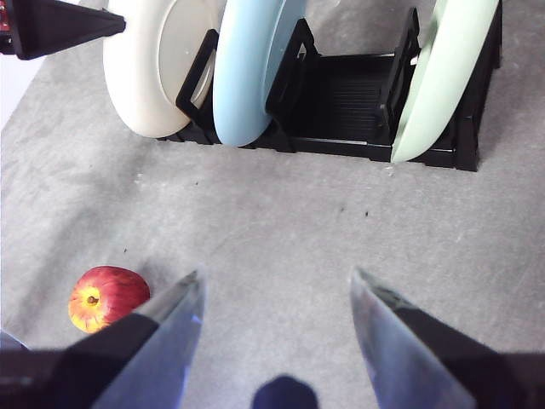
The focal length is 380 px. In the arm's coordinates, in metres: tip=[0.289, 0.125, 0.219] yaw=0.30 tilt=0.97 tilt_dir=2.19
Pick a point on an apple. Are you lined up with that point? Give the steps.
Apple: at (106, 293)
Spot straight below the gripper: (387, 362)
Gap right in the image ~ -0.253 m
Gap up in the image ~ 0.068 m
Image right, in the arm's axes = (cos(yaw), sin(yaw)) = (cos(0.30), sin(0.30)) = (0.955, 0.296)
Image up, in the arm's axes = (-sin(yaw), cos(yaw)) = (-0.296, 0.955)
Move = gap right * image right + gap up * image up = -0.253 * (0.955, 0.296) + 0.068 * (-0.296, 0.955) = (-0.262, -0.010) m
New position = tip + move = (0.289, 0.125) + (-0.262, -0.010) = (0.027, 0.115) m
Length of the move = sqrt((-0.262)**2 + (-0.010)**2) = 0.262 m
Lined up (within 0.02 m)? 0.262 >= 0.02, so no
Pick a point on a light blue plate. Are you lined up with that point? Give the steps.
Light blue plate: at (256, 27)
Spot straight below the gripper: (387, 362)
Gap right in the image ~ -0.036 m
Gap up in the image ~ 0.203 m
Image right, in the arm's axes = (cos(yaw), sin(yaw)) = (cos(0.30), sin(0.30)) = (0.955, 0.296)
Image up, in the arm's axes = (-sin(yaw), cos(yaw)) = (-0.296, 0.955)
Move = gap right * image right + gap up * image up = -0.036 * (0.955, 0.296) + 0.203 * (-0.296, 0.955) = (-0.094, 0.183) m
New position = tip + move = (0.289, 0.125) + (-0.094, 0.183) = (0.195, 0.308) m
Length of the move = sqrt((-0.094)**2 + 0.183**2) = 0.206 m
Lined up (within 0.02 m)? 0.206 >= 0.02, so no
